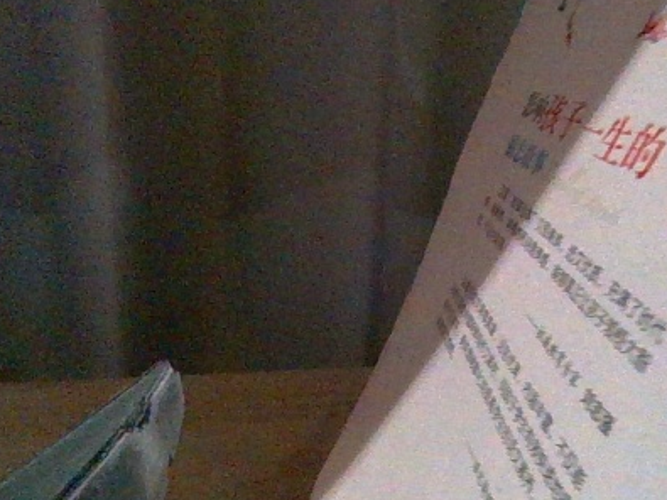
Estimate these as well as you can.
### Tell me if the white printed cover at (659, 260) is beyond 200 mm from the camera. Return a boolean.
false

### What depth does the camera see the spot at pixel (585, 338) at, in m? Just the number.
0.090

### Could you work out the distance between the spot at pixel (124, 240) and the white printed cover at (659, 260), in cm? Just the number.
38.8

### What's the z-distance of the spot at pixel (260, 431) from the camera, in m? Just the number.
0.306

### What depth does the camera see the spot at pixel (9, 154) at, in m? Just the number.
0.404

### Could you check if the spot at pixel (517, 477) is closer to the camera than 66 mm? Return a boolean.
false

